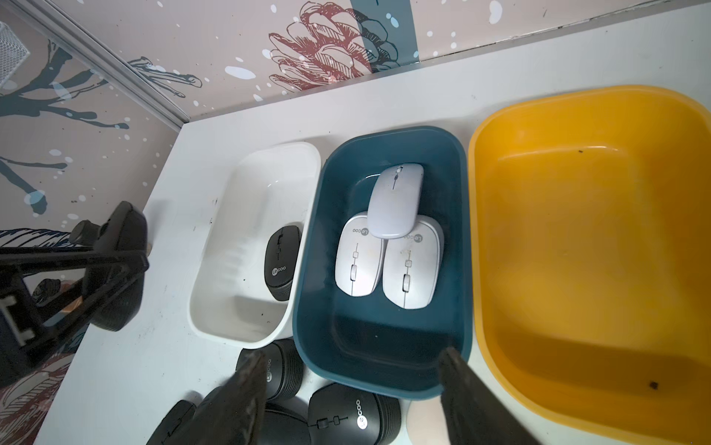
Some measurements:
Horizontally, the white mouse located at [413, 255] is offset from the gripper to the right.
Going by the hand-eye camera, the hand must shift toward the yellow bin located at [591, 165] up.
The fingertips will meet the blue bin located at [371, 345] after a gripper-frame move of 2 cm to the right, 15 cm down and 12 cm forward.
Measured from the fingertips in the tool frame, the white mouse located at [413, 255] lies 6 cm to the right, 6 cm down and 16 cm forward.
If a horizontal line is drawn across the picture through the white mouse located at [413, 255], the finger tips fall below it.
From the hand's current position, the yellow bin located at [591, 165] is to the right.
